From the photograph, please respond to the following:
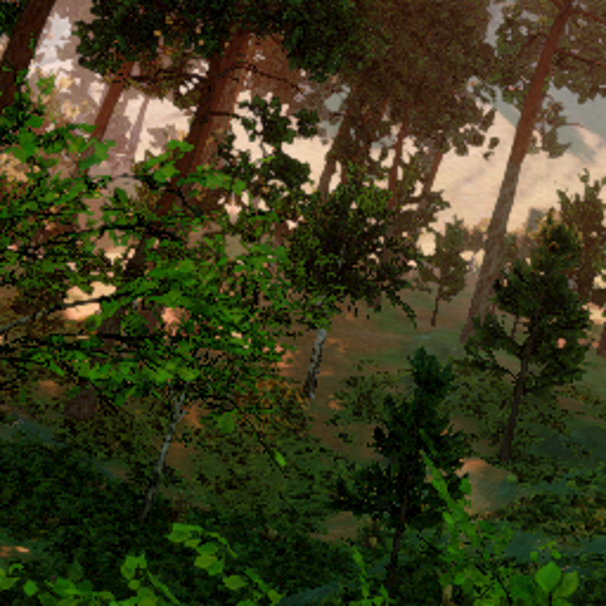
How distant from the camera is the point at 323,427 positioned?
30772mm

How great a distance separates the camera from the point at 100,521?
705 inches

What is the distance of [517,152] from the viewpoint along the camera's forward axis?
41.1 metres

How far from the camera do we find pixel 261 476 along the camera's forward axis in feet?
91.9

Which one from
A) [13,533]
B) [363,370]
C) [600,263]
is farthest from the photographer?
[600,263]

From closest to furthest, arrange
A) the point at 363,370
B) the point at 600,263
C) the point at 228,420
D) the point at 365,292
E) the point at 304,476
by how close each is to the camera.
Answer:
the point at 228,420
the point at 304,476
the point at 365,292
the point at 363,370
the point at 600,263

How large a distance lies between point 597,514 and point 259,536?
28.8 ft

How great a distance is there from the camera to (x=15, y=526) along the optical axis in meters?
16.1

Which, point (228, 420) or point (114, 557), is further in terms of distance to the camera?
point (114, 557)

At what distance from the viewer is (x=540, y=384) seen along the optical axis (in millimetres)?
25385

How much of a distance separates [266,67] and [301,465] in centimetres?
4167

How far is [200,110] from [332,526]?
13605 mm

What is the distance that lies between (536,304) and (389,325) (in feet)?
66.6

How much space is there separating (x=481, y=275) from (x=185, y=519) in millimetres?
26324

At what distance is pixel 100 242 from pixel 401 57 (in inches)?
1054

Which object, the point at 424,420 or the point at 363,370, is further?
the point at 363,370

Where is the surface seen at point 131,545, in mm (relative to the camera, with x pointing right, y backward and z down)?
(-3007, -16915, 4472)

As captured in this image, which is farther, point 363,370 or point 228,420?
point 363,370

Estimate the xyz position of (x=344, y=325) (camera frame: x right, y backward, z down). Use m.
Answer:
(2.72, -44.95, 1.06)

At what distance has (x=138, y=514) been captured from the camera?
61.3 feet

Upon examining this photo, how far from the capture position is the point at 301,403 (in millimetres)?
32718

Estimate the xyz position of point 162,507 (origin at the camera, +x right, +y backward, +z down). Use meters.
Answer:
(-3.01, -20.49, 4.63)

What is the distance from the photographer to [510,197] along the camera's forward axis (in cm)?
4112
